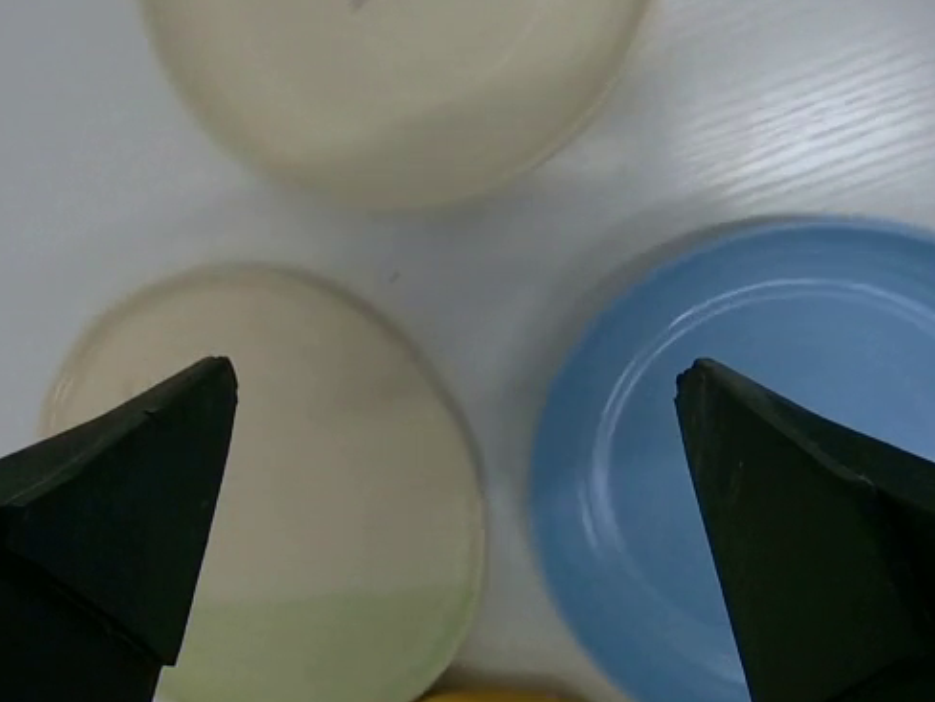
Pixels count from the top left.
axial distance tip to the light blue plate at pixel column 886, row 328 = 7 cm
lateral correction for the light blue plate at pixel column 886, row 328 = right
